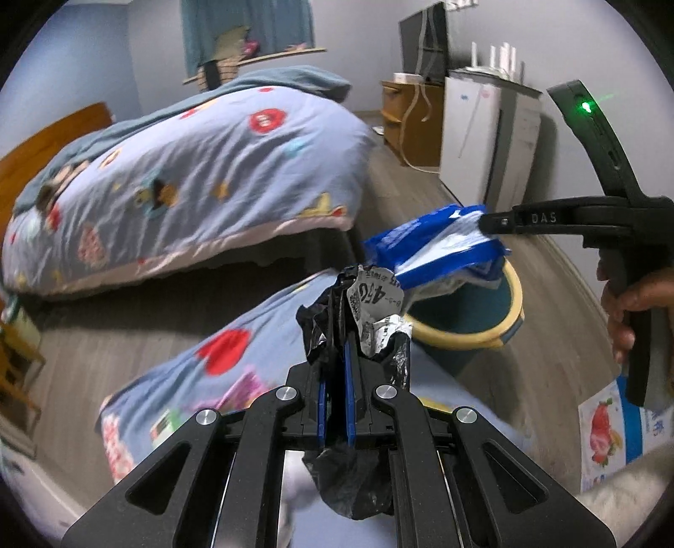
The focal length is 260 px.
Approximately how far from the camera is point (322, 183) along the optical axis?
397 mm

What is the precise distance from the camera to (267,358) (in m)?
0.353

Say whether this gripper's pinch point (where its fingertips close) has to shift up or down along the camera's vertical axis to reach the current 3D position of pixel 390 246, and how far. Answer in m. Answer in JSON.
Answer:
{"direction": "up", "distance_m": 0.067}

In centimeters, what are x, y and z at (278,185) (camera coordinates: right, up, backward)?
(-10.2, 16.2, -42.3)

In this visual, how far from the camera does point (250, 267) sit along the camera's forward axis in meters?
0.837

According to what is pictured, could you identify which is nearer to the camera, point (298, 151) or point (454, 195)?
point (298, 151)

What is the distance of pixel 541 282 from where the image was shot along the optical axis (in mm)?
697

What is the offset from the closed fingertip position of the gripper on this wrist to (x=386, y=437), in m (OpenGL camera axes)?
(0.015, -0.011, 0.066)

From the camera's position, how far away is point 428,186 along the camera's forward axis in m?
1.190

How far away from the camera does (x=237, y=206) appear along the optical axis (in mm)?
471

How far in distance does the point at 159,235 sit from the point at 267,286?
36.5 cm

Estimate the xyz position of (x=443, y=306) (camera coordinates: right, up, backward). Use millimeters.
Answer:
(250, -65, -573)

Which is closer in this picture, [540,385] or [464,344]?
[464,344]

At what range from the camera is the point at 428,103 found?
3.513ft

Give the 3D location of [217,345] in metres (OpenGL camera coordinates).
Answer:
(-0.184, -0.102, -0.360)

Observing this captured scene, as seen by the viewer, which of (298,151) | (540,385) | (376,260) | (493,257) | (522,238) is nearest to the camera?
(493,257)

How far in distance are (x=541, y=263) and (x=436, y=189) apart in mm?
622

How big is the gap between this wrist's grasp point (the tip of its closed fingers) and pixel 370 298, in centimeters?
3.2

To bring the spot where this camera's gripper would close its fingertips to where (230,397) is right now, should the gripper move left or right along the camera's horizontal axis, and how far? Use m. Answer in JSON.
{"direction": "left", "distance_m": 0.133}

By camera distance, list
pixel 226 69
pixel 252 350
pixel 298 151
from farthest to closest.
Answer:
pixel 226 69 > pixel 298 151 > pixel 252 350

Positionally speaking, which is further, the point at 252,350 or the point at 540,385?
the point at 540,385

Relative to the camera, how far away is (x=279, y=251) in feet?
1.992

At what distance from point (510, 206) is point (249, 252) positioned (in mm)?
960

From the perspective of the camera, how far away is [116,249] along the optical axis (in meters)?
0.534

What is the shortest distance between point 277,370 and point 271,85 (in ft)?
2.210

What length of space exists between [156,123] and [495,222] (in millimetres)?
915

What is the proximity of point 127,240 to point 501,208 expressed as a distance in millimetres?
1265
